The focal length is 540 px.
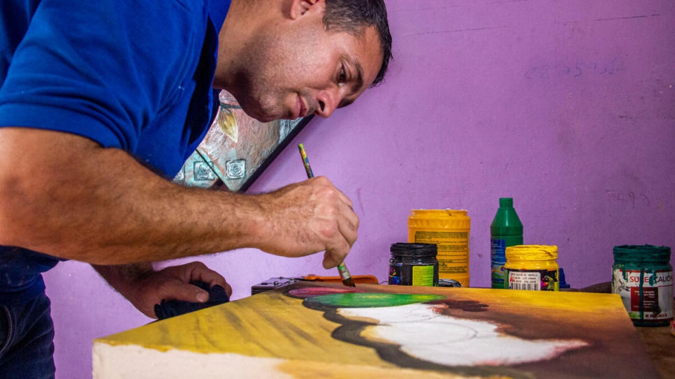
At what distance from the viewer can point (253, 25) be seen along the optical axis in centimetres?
118

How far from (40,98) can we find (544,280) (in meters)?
0.94

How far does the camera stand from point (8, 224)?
0.67 meters

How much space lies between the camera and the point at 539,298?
3.14 feet

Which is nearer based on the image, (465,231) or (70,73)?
(70,73)

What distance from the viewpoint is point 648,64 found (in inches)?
63.6

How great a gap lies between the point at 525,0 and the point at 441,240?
86cm

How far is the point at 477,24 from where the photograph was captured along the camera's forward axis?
1.75 meters

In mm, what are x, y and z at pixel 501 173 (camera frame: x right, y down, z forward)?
(520, -51, 1722)

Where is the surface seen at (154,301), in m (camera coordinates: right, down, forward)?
(-0.37, 0.23, 1.10)

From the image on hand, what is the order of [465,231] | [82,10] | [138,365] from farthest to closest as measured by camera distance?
1. [465,231]
2. [82,10]
3. [138,365]

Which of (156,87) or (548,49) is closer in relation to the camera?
(156,87)

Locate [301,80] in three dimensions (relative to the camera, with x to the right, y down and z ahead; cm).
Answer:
(-8, -24, 121)

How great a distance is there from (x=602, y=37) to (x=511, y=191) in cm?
54

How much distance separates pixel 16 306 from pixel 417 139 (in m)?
1.22

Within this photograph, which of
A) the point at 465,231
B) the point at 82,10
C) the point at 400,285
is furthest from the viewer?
the point at 465,231

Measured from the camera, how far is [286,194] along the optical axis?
3.02 feet

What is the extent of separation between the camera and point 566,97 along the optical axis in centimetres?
168

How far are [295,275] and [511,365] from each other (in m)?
1.42

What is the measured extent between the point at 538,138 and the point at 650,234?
43 centimetres

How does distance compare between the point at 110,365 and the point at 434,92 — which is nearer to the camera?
the point at 110,365

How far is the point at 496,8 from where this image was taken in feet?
5.70

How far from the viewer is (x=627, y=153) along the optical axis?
1.62 metres
